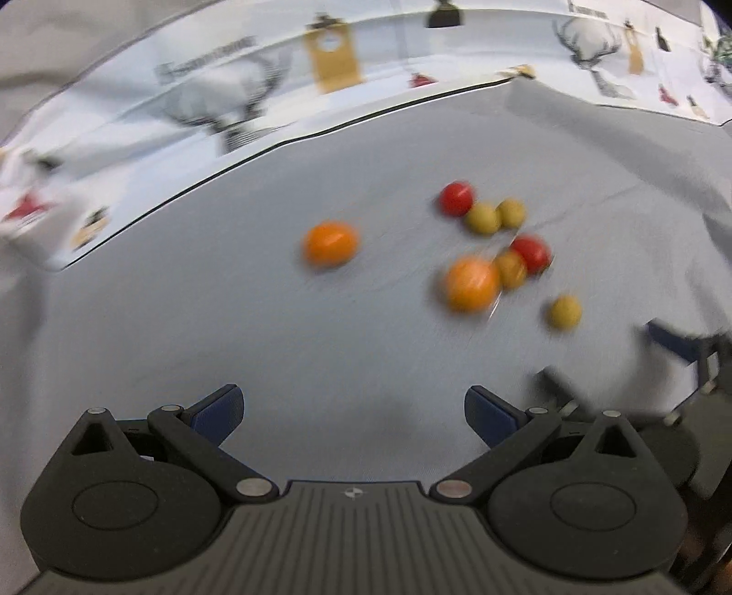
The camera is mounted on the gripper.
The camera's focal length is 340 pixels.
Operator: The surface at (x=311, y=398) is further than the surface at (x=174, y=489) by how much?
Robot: The gap is 6.5 in.
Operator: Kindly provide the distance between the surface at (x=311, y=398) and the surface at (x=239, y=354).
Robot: Roughly 2.6 in in a straight line.
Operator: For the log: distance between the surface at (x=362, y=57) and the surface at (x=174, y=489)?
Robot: That's roughly 19.3 in.
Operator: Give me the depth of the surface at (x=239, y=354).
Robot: Roughly 9.4 in from the viewpoint.
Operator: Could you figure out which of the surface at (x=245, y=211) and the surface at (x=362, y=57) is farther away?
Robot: My answer is the surface at (x=362, y=57).
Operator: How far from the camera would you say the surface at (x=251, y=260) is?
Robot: Roughly 11.0 in.
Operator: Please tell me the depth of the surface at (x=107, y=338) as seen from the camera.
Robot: That's 10.1 in.
